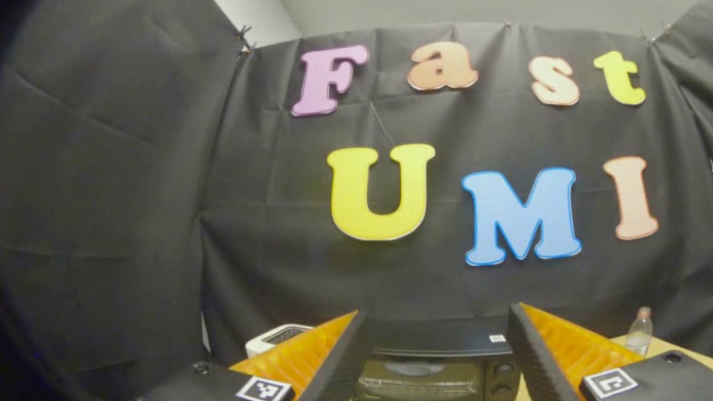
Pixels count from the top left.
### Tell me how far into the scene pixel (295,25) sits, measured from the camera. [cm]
277.7 centimeters

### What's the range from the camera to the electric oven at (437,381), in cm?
48.3 centimeters

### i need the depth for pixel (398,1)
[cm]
220.0 centimeters

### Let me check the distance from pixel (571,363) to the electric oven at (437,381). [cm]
53.5 centimeters

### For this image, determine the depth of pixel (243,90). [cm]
123.5 centimeters

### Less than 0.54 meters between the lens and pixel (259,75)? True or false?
false

